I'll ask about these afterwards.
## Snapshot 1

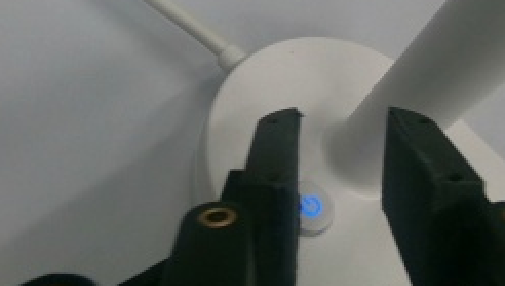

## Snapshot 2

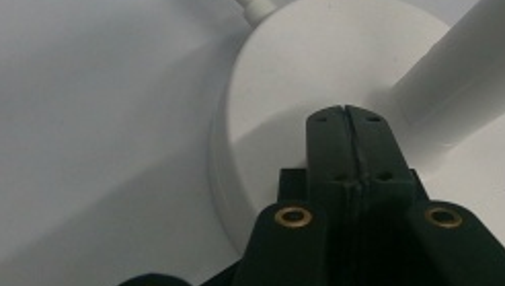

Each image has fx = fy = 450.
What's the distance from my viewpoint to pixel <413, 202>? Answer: 74 mm
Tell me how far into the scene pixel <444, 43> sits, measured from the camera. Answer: 92 mm
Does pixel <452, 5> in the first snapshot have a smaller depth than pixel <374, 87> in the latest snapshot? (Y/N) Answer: Y
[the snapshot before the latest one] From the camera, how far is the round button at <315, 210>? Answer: 127 mm
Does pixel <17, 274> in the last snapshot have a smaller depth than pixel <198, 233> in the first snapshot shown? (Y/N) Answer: N
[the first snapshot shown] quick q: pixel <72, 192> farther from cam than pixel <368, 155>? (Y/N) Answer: Y
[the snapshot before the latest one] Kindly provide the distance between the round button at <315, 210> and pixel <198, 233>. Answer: 66 mm
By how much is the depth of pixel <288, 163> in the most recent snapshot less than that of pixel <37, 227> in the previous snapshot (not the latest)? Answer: 33 mm
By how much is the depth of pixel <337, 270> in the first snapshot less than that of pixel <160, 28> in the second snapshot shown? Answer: 25 mm
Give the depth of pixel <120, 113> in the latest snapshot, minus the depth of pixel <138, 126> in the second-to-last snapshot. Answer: -28 mm
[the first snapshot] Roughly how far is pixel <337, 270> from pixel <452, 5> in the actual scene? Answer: 75 mm
